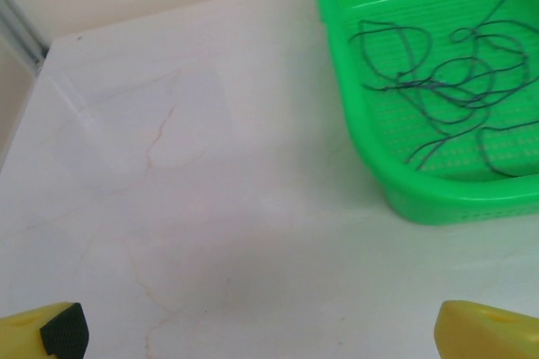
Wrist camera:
What's the approach distance from the fingertips to the green plastic basket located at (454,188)? In the gripper's forward direction, the gap from the tips to the green plastic basket measures 9.1 cm.
In this wrist-cam shot, is the green plastic basket on the left or the right side of the fingers? To line up with the green plastic basket, the gripper must shift right.
